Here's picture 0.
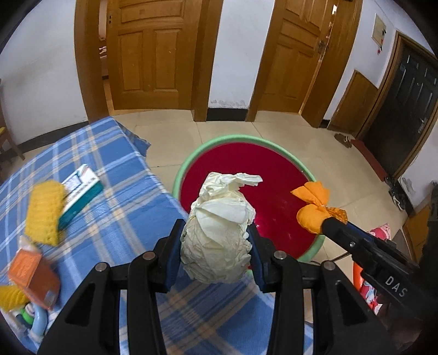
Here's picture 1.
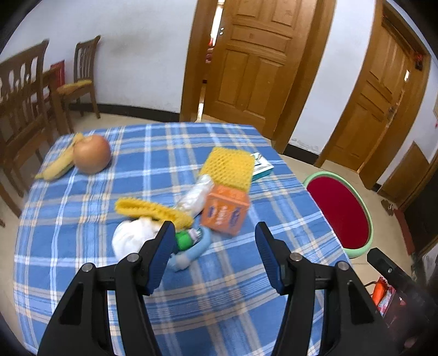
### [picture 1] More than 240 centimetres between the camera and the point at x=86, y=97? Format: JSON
{"estimate": false}

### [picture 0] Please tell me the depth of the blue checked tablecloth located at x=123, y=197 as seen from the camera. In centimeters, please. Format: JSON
{"estimate_cm": 18.2}

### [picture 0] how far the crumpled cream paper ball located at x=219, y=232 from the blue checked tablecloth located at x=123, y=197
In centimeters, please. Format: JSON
{"estimate_cm": 14.8}

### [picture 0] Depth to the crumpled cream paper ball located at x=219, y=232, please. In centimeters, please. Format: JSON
{"estimate_cm": 8.9}

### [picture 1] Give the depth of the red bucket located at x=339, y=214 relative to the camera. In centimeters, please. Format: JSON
{"estimate_cm": 42.3}

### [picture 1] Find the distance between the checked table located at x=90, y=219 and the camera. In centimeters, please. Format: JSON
{"estimate_cm": 18.3}

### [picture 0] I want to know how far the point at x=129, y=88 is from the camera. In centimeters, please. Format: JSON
{"estimate_cm": 118.9}

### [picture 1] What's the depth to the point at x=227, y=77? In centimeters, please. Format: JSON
{"estimate_cm": 137.1}

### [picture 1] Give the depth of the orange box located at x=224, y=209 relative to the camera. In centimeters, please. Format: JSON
{"estimate_cm": 19.0}

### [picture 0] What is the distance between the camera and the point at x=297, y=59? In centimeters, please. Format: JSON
{"estimate_cm": 121.3}

